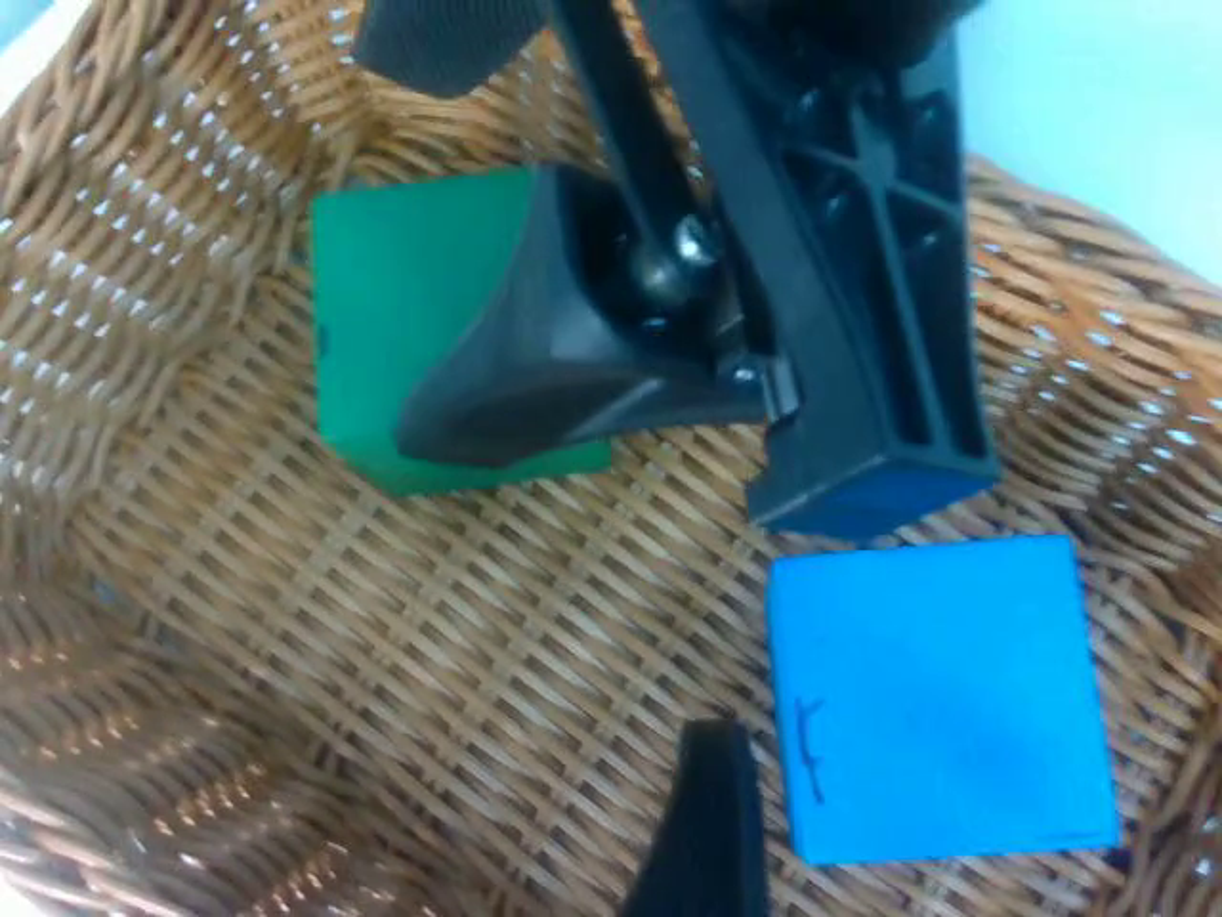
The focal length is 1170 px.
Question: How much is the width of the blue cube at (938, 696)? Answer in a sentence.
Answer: That'd be about 5.1 cm.

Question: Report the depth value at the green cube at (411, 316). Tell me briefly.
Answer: 21.7 cm or so.

